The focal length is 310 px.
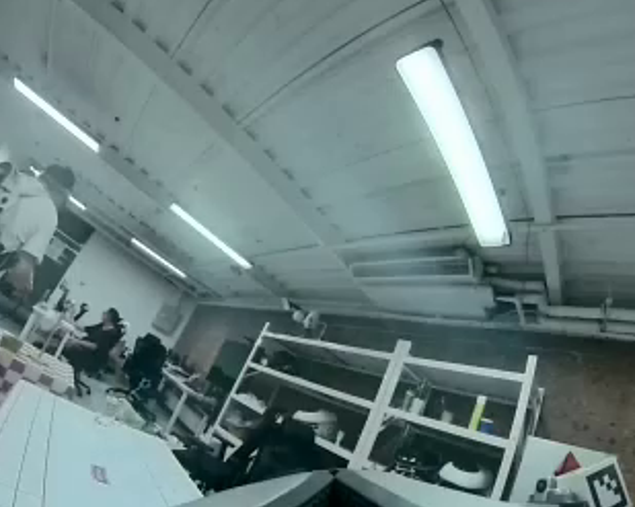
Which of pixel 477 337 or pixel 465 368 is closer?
pixel 465 368

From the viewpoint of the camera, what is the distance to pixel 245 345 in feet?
14.507

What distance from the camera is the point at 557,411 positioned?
5.900 ft

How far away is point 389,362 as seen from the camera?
2436 mm

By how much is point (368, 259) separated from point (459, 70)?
210.3 cm

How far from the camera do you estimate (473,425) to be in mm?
1626

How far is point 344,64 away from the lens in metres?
1.806

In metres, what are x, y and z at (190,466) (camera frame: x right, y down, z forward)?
(-0.984, 1.547, 1.864)

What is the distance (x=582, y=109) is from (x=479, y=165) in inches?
26.09

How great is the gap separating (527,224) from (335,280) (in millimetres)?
2524

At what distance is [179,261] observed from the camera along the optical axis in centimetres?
562.8

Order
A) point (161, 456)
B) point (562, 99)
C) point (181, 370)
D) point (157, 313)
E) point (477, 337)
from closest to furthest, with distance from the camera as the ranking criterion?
point (161, 456)
point (562, 99)
point (477, 337)
point (181, 370)
point (157, 313)

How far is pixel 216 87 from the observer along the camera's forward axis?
7.650 ft

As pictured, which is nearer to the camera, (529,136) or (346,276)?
(529,136)

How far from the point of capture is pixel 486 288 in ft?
7.680

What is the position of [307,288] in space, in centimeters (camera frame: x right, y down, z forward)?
(-15.6, 52.1, 467.1)

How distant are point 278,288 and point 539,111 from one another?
421.2 cm

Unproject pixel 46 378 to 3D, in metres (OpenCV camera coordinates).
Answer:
(-1.601, 0.640, 1.383)

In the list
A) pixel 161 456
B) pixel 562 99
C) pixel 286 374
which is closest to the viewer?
pixel 161 456

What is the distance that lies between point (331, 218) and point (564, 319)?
7.331 feet

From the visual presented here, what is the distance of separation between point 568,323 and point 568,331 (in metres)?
0.098

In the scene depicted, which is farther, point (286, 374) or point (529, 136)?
point (286, 374)

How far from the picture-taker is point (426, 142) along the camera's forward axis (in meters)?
1.968
